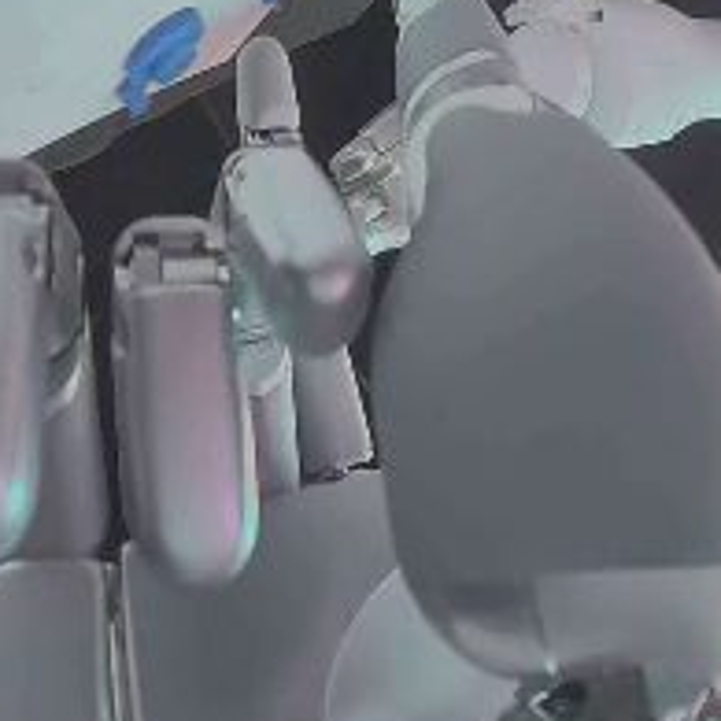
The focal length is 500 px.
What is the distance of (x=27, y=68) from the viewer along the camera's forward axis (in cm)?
20.2

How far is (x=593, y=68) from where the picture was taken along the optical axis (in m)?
0.339

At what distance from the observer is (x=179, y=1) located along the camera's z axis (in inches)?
10.36

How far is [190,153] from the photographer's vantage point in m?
1.055

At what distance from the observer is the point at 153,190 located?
97.3 cm

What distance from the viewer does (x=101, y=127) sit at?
35.8 cm

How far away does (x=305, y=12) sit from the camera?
0.527 metres

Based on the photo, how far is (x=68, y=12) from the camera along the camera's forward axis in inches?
7.38
